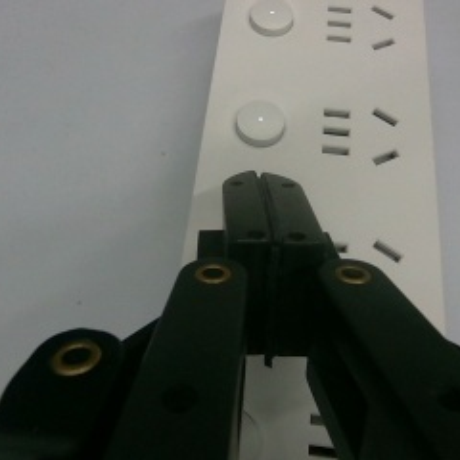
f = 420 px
Query: Estimate the width of the round button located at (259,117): is it below 30 mm?
Result: yes
Query: Which way sideways should the power strip move so that it sits halfway across the photo horizontally?
Result: left
